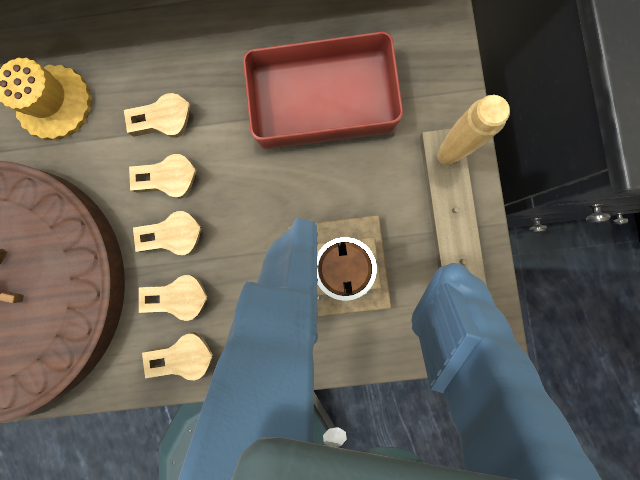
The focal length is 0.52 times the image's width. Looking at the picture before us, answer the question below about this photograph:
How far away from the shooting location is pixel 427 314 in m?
0.143

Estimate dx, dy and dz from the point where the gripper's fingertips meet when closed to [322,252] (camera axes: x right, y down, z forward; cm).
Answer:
(0.6, 0.0, 1.0)

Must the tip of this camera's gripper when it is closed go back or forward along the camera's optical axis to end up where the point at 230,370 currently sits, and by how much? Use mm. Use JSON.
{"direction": "back", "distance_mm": 85}

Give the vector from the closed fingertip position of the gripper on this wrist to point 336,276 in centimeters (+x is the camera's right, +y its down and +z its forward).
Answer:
(1.3, 1.1, 0.8)

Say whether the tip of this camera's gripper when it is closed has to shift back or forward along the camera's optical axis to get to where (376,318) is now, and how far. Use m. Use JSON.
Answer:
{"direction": "forward", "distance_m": 0.220}

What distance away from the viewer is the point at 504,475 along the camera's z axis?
8.2 centimetres

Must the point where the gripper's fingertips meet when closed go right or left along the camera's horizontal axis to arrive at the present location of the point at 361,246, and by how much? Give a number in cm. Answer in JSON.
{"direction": "right", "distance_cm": 2.4}

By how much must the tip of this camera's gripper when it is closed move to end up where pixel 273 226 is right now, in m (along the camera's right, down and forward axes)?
(-0.047, -0.022, 0.232)

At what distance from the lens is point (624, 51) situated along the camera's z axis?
1.184 feet

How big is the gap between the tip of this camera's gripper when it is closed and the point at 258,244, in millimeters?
240

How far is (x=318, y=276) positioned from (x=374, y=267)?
27 millimetres

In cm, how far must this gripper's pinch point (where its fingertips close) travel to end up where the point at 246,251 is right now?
24.4

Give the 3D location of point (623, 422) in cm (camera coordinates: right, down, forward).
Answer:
(98.1, 59.0, 110.0)

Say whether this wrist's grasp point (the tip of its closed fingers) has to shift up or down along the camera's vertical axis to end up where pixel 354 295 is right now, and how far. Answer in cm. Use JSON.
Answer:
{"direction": "down", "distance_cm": 2.0}

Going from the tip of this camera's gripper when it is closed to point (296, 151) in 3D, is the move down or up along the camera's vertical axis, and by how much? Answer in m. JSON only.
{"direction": "up", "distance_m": 0.107}

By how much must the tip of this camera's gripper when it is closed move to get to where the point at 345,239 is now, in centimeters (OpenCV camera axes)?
(1.7, -0.7, 1.0)

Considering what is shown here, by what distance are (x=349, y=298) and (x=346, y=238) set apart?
28mm

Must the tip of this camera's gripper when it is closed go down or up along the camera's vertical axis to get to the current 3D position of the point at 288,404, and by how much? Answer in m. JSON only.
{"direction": "down", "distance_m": 0.024}

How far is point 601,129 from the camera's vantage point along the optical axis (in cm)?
37.4

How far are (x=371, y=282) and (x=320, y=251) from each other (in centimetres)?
2.8
